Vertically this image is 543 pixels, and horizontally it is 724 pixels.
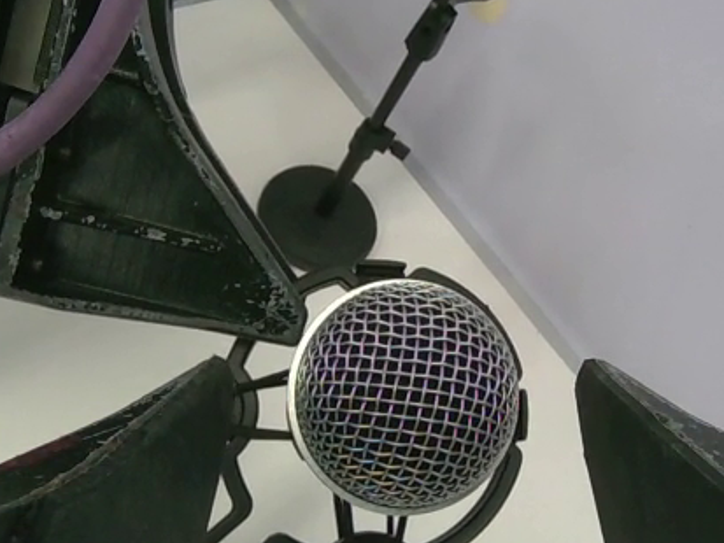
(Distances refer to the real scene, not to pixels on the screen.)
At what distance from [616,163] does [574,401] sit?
23.6cm

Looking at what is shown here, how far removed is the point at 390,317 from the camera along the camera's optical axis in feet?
0.513

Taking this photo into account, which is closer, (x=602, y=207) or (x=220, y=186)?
(x=220, y=186)

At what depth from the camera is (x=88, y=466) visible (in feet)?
0.292

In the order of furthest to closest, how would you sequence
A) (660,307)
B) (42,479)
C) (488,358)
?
1. (660,307)
2. (488,358)
3. (42,479)

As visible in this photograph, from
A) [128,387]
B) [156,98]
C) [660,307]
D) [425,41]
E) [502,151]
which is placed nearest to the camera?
[156,98]

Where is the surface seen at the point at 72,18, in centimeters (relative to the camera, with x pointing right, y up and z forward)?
(-7.0, 6.1, 17.2)

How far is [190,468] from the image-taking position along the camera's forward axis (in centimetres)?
11.9

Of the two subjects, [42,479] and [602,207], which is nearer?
[42,479]

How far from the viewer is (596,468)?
128mm

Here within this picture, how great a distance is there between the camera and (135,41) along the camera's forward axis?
178 mm

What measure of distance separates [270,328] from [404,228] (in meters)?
0.492

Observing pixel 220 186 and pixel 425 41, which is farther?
pixel 425 41

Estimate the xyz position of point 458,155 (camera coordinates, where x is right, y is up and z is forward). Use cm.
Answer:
(10.3, 12.4, 72.6)

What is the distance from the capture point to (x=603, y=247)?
25.21 inches

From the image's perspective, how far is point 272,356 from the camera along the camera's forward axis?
1.893 ft

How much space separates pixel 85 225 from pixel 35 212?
13 mm

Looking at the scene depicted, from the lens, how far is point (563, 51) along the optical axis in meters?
0.589

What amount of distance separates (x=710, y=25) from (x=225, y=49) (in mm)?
465

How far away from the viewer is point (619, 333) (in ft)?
2.190

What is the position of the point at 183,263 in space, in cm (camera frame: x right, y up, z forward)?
(-5.0, 0.2, 20.0)

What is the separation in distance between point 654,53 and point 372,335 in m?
0.479

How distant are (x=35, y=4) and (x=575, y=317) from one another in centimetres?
61.7
